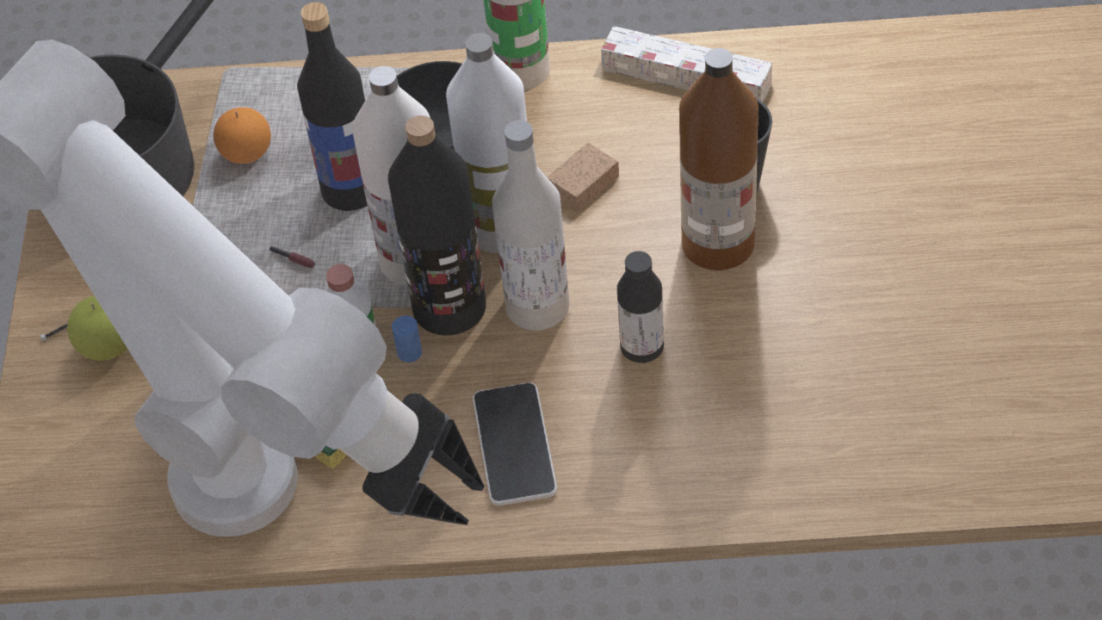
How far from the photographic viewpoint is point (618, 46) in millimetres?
2599

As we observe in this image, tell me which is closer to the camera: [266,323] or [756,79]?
[266,323]

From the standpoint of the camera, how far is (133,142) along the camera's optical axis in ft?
8.520

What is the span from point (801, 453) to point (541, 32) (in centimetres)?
66.4

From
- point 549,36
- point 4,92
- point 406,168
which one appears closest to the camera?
point 4,92

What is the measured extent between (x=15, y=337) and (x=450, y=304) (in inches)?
20.91

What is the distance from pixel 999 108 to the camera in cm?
254.6

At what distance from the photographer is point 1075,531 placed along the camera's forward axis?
2.180m

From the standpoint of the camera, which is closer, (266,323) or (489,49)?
(266,323)

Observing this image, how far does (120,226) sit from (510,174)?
20.19 inches

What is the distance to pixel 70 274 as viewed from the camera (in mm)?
2472

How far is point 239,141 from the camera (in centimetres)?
251.5

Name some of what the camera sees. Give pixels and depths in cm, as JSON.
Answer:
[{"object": "bottle", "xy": [529, 237], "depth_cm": 224.2}]

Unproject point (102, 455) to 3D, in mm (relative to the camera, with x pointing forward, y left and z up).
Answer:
(2303, 510, -165)

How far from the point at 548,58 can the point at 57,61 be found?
35.30 inches

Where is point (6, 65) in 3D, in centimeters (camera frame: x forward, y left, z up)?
(403.5, 108.4, 48.8)

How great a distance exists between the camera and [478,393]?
7.590ft

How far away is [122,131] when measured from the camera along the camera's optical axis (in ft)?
8.564
